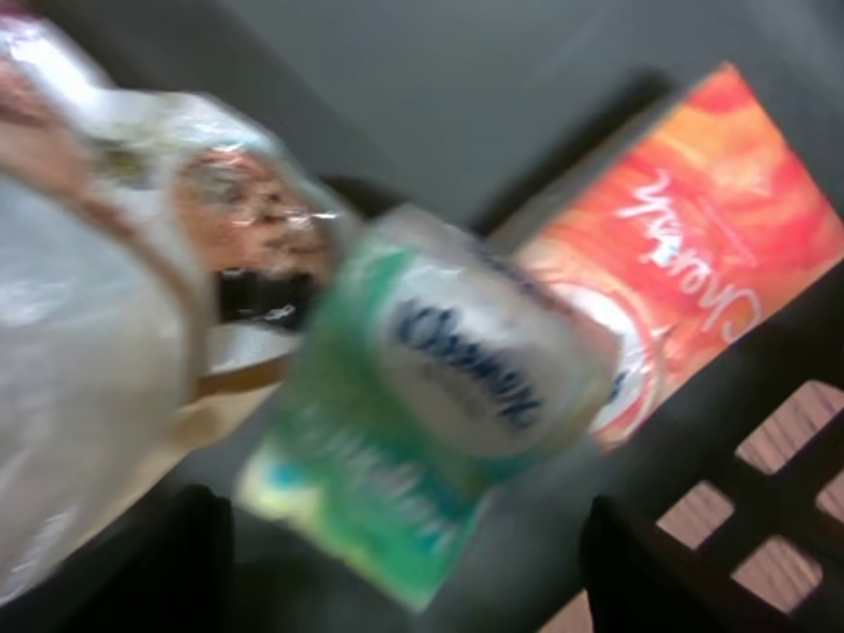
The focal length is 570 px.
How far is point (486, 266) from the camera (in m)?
0.110
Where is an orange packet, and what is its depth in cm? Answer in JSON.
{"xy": [684, 247], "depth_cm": 12.2}
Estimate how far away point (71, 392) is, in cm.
11.1
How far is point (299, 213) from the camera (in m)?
0.127
